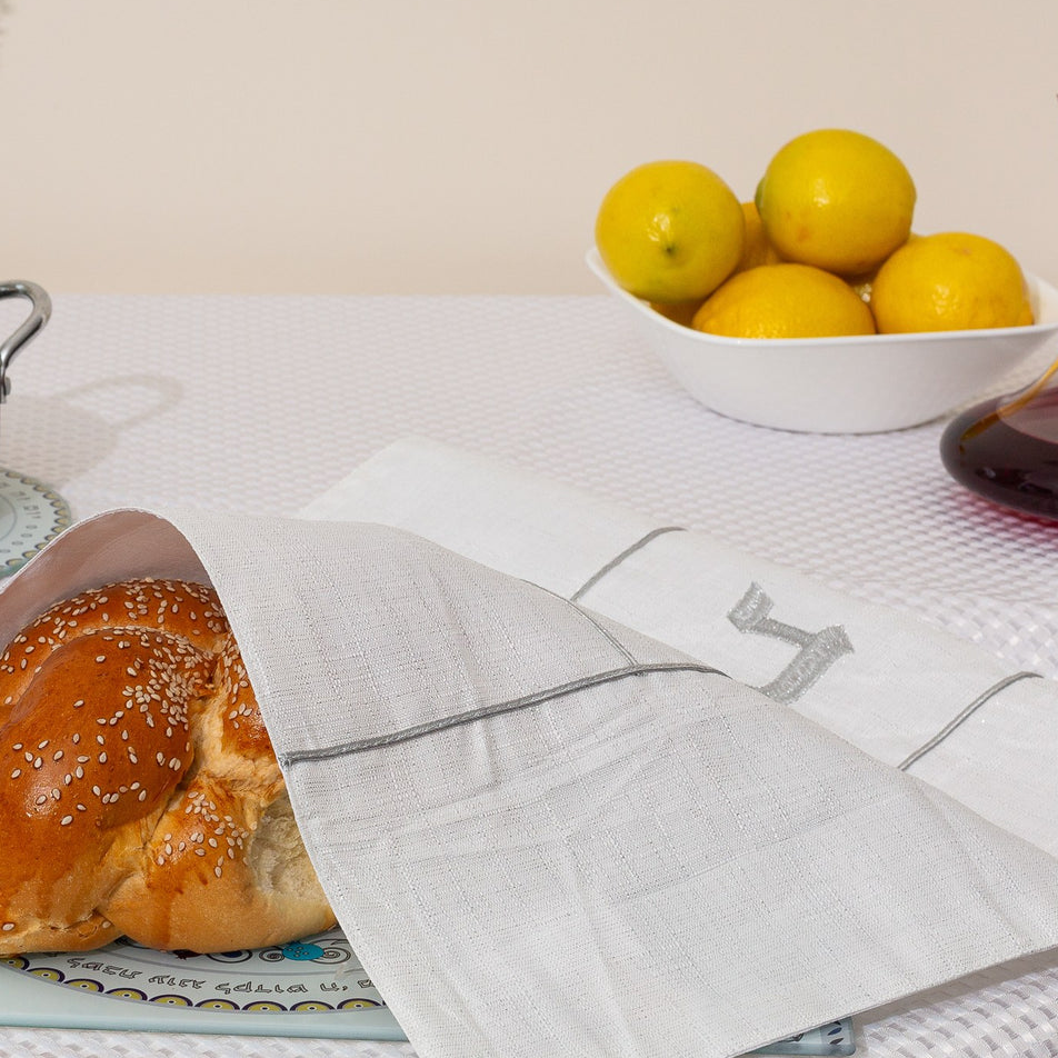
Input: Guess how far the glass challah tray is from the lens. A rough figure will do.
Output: About 79 centimetres from the camera.
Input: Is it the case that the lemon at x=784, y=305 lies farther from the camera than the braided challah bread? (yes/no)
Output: yes
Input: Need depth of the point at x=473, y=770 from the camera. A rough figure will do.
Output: The point at x=473, y=770 sits about 81 centimetres away.
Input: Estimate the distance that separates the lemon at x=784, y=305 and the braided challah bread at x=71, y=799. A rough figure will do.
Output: ~56 centimetres
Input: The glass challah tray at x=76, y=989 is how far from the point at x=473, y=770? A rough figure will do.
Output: roughly 14 centimetres
